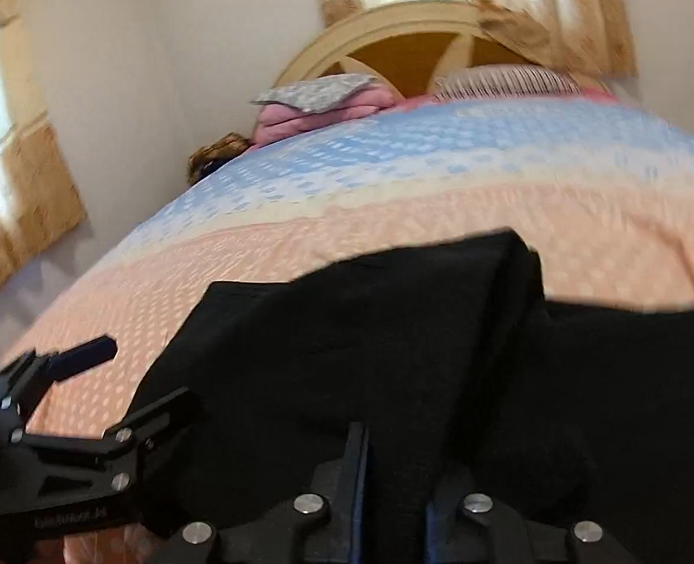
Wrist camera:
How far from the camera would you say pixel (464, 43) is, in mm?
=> Looks like 1412 mm.
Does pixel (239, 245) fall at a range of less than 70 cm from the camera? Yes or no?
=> yes
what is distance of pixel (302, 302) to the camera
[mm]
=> Approximately 163 mm.
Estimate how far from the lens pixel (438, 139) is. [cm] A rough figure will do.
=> I'd say 69 cm.
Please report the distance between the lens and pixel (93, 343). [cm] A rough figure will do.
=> About 20 cm from the camera.
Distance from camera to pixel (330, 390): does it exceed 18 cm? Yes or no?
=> no
